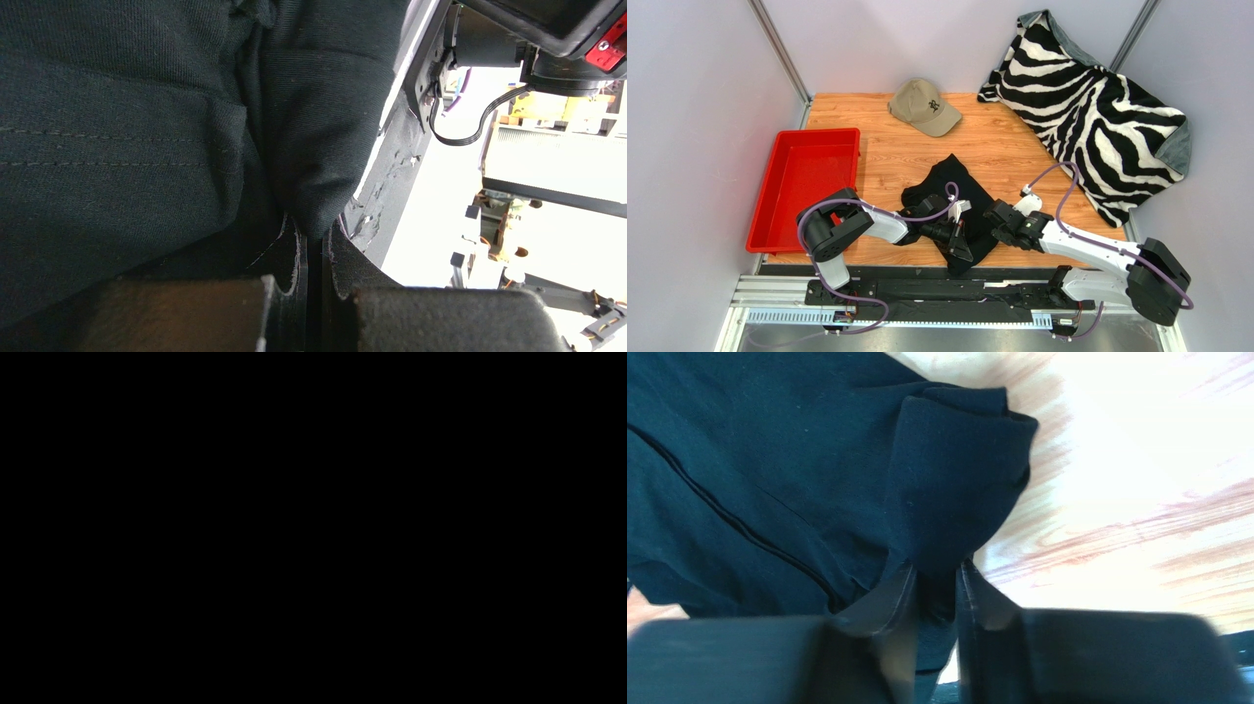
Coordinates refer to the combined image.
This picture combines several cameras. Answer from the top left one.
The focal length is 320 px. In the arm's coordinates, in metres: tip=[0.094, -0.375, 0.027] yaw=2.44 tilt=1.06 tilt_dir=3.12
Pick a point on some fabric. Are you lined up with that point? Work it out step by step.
Fabric: pixel (147, 110)
Where the gripper would land if lowered straight down: (287, 210)
Error right in the image ~ -0.060 m
Error up in the image ~ 0.053 m
Image right, in the arm's axes = (cos(yaw), sin(yaw)) = (cos(2.44), sin(2.44)) = (-0.764, 0.645)
Image up, in the arm's axes = (-sin(yaw), cos(yaw)) = (-0.645, -0.764)
Move = error right * image right + error up * image up = -0.060 * (-0.764, 0.645) + 0.053 * (-0.645, -0.764) = (0.012, -0.079) m
New position = tip + move = (0.094, -0.375) + (0.012, -0.079) = (0.106, -0.454) m
Distance to move = sqrt(0.012**2 + (-0.079)**2) = 0.080 m
Lined up (within 0.02 m)? 0.080 >= 0.02, so no
